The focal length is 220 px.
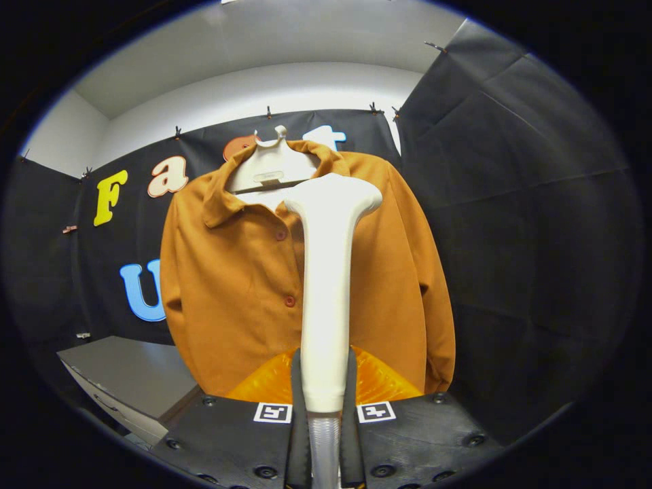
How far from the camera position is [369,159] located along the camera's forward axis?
0.369 metres

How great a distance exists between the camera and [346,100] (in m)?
1.098

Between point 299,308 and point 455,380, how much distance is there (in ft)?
2.706

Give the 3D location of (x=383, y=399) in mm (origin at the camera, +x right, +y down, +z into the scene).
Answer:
(24, 74, 69)

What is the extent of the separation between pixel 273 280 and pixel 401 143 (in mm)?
1161

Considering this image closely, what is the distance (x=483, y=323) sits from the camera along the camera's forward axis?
55.8cm

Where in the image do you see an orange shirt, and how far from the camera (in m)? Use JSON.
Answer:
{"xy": [239, 272], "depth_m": 0.313}

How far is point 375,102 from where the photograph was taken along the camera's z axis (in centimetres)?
112.5

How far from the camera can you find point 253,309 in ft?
0.994

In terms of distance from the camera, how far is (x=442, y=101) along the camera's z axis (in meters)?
0.633

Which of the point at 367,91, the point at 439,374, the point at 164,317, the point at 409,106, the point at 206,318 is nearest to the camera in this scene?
the point at 206,318

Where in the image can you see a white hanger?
[272,170]

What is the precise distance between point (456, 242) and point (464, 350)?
0.471 meters

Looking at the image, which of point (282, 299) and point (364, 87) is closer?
point (282, 299)

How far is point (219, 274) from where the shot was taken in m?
0.311

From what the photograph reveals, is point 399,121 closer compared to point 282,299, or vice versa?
point 282,299

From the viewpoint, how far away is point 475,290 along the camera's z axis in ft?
2.051

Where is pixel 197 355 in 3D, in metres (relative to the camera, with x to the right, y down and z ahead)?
(-0.213, 0.207, 0.278)

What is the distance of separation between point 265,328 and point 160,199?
0.983m

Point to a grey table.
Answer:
(123,370)

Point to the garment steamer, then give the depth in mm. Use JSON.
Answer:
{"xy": [326, 285], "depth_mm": 126}
